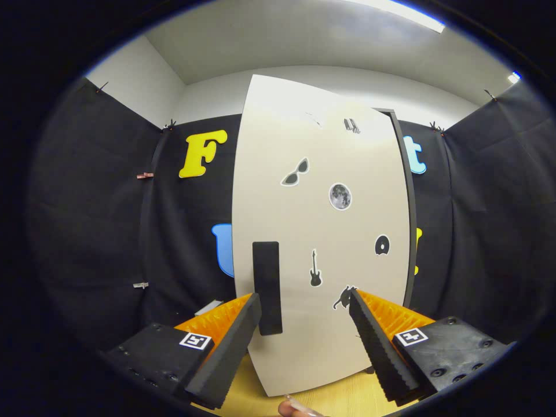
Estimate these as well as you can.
The depth of pixel column 416, row 155 is eight hundred thirty-eight millimetres.
The distance from the camera to pixel column 146, row 227 is eight hundred forty-four millimetres.
Between pixel column 443, row 271 and pixel column 209, row 326, the one lying at greater depth is pixel column 443, row 271.
As the crow flies, pixel column 190, row 124 to pixel column 443, row 271 is one thousand eight hundred sixteen millimetres.
